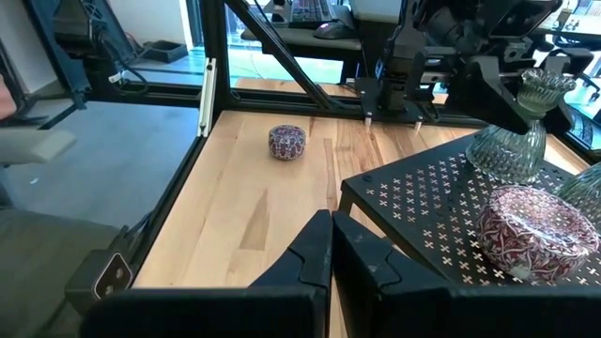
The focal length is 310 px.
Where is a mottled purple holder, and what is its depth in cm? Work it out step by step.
Pixel: (286, 135)
Edges: (269, 142), (305, 142)
Size in the image = 305 - 269 = 36 px
True size: about 6.0 cm
Distance = focal length * true size / size in the image = 310 * 6.0 / 36 = 51.7 cm
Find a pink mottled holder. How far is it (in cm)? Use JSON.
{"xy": [537, 236], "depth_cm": 17.7}
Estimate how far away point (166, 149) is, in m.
1.97
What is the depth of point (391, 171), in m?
0.28
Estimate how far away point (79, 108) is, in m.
2.35
